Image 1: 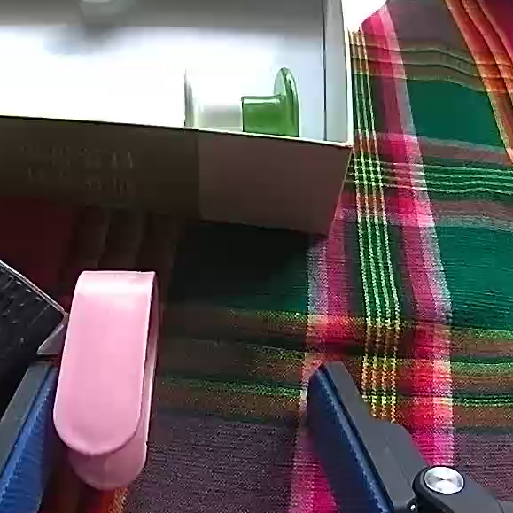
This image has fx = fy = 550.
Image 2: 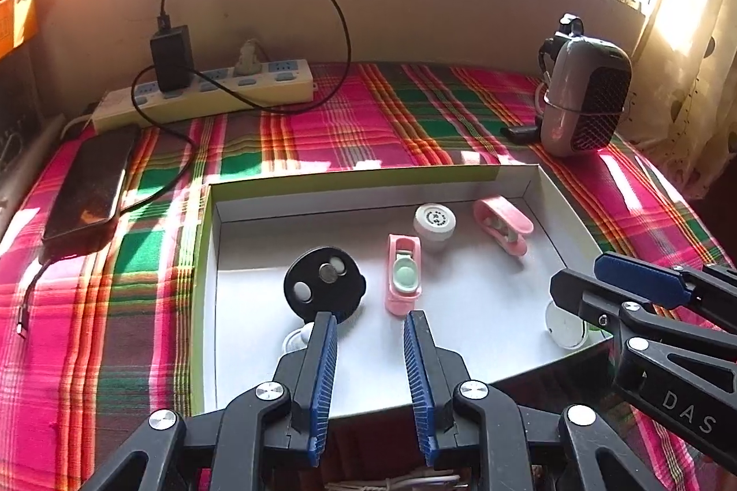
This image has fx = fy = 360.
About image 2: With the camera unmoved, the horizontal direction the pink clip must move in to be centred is left.
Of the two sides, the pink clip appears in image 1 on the left.
